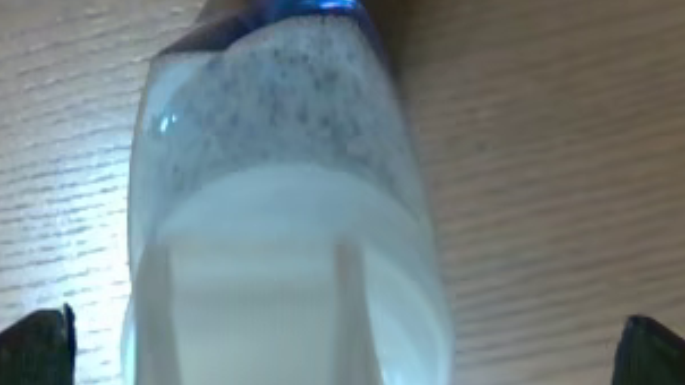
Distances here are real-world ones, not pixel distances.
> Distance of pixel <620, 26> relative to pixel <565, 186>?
5.0 centimetres
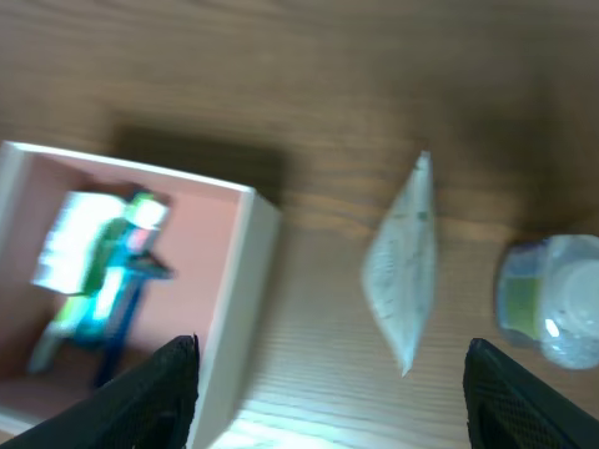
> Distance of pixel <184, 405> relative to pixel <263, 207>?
22.6 centimetres
